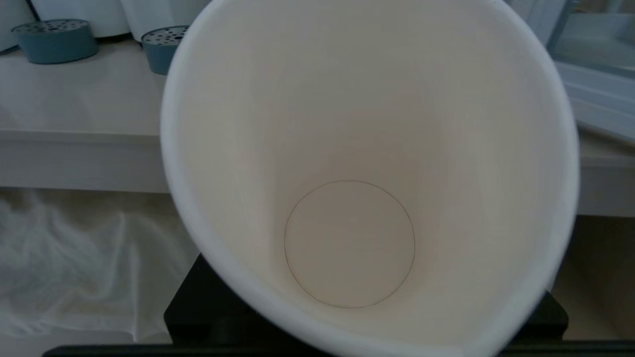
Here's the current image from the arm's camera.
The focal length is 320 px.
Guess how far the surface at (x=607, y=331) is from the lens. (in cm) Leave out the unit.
70.4
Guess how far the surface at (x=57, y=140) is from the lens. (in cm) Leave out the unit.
40.3
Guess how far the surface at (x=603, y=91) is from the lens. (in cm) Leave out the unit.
36.6
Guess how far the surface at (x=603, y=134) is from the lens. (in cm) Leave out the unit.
38.4
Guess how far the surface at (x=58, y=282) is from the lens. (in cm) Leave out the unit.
76.1
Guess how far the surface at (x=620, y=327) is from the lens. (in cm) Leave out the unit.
69.9
